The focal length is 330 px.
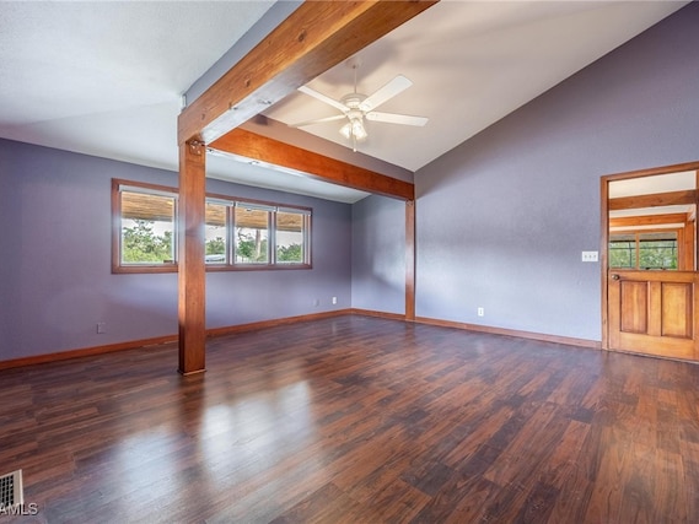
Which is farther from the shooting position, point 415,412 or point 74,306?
point 74,306

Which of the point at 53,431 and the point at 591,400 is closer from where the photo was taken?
the point at 53,431

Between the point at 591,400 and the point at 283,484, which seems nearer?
the point at 283,484

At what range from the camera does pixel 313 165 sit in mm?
4157

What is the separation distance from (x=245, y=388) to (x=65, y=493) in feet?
4.51

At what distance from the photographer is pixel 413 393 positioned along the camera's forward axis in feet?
8.95

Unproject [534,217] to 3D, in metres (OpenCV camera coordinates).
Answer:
(2.55, -0.61, 4.62)

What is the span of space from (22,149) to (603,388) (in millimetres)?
6054

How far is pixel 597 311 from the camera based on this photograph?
163 inches

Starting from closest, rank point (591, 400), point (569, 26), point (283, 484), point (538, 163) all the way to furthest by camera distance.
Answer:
point (283, 484), point (591, 400), point (569, 26), point (538, 163)

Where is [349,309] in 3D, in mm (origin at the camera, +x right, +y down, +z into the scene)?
(-5, 1027, 7113)

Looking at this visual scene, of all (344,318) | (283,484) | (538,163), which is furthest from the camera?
(344,318)

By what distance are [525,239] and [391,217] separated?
2.49m

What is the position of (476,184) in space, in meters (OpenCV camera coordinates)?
(1.95, -1.19, 5.16)

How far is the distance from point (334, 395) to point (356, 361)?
3.17 feet

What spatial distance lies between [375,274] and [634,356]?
13.4ft

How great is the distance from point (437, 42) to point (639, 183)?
3.14m

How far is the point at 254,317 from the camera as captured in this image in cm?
546

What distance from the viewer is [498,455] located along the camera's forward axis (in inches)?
73.2

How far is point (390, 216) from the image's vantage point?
650 centimetres

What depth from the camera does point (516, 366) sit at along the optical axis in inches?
136

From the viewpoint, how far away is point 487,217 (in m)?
5.06

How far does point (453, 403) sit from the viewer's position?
2.54m
